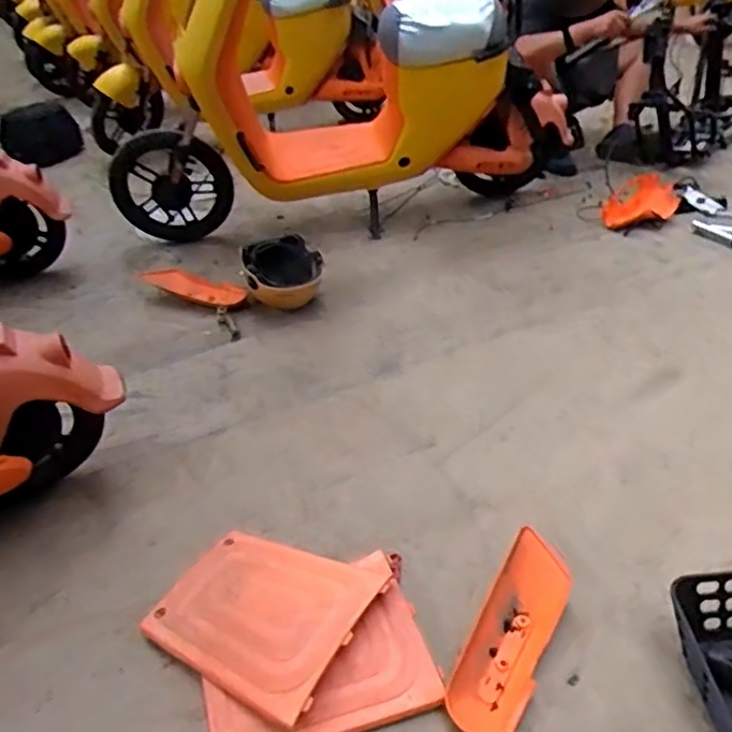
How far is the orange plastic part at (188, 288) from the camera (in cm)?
187.9
